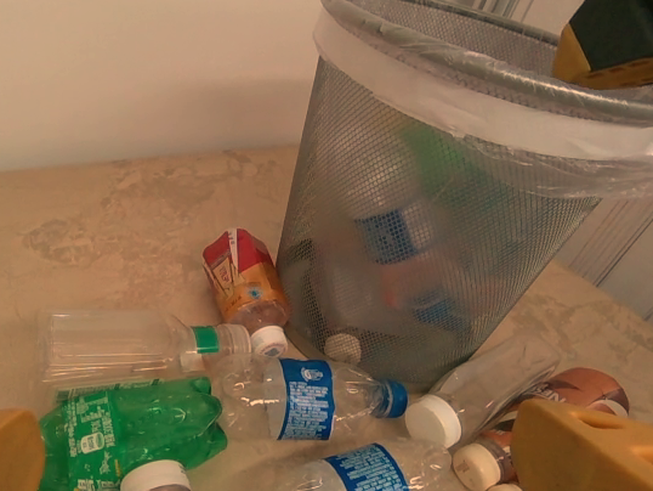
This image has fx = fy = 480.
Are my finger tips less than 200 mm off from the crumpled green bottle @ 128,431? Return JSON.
{"estimate": false}
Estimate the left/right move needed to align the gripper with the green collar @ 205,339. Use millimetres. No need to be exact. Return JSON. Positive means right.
{"right_mm": -52}
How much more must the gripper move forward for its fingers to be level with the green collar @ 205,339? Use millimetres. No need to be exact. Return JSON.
{"estimate_mm": 234}
